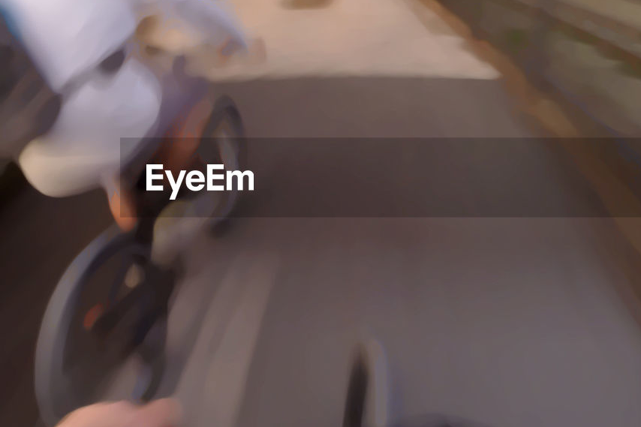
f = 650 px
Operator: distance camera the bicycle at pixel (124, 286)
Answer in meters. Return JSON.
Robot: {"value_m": 1.58}
